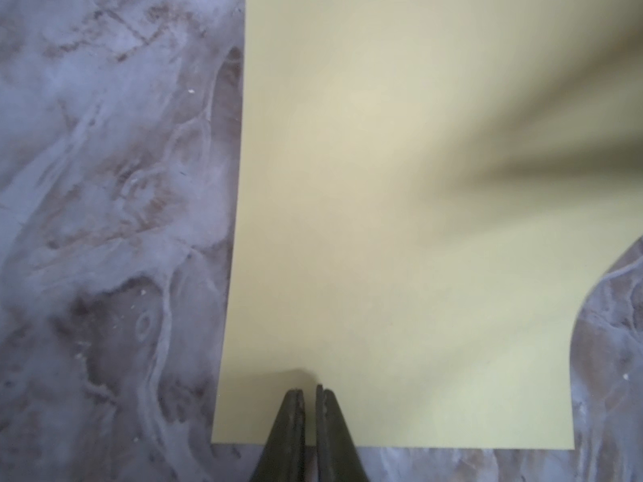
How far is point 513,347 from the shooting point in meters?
0.100

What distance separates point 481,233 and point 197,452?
0.118 meters

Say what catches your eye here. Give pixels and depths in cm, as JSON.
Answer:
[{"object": "paper", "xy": [390, 209], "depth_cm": 10.0}]

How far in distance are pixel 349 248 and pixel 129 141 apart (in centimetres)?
8.2

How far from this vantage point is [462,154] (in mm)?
107

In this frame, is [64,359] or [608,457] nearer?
[64,359]

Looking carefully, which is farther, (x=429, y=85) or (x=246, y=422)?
(x=429, y=85)

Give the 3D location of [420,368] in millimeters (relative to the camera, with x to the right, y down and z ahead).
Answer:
(34, 41, 93)

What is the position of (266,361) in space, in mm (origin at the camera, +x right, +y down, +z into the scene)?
(-18, 36, 86)

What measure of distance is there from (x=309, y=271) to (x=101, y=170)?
0.075 metres

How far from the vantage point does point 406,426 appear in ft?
0.296

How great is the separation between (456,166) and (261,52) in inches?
3.28

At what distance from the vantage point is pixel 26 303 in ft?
0.252

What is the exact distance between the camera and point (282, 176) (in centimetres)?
9.6

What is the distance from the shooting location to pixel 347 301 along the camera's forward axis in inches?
3.64

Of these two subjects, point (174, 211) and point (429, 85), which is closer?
point (174, 211)

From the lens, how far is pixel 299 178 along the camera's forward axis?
0.097 m

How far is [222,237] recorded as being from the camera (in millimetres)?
90
